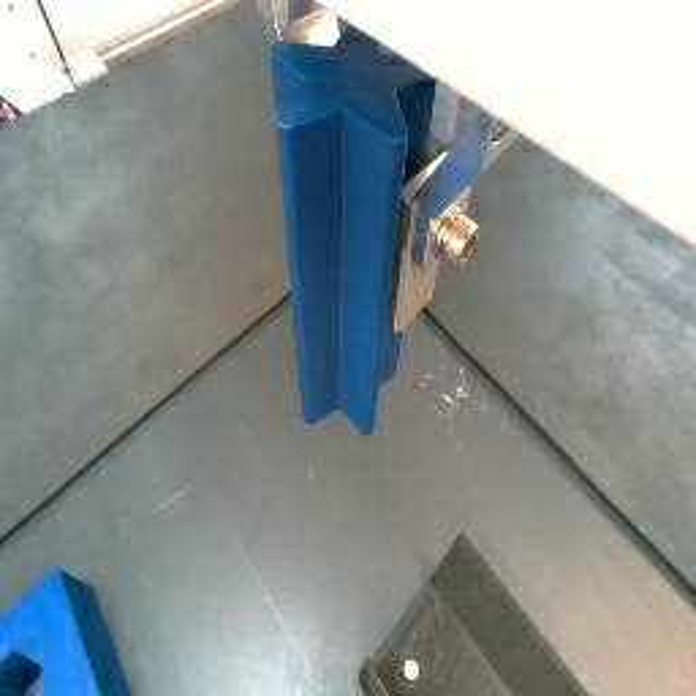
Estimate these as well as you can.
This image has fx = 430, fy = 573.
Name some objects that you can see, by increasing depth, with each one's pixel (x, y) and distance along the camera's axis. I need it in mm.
- blue plastic block: [352, 118]; 98 mm
- blue plastic block: [58, 634]; 277 mm

